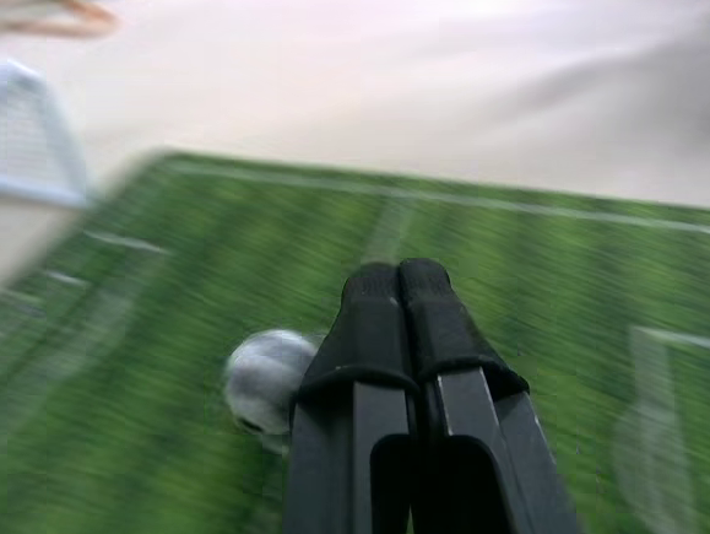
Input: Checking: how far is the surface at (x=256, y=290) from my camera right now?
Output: 157 mm
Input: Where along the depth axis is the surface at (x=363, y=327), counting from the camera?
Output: 72 mm
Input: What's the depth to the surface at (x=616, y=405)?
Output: 115 mm
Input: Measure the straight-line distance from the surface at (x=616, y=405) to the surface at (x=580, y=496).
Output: 25 mm
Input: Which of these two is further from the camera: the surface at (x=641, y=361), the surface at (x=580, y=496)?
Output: The surface at (x=641, y=361)
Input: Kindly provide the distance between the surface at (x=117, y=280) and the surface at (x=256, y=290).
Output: 52 mm
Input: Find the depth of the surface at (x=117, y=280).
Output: 167 mm
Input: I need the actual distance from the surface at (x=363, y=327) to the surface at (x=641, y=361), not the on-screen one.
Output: 90 mm
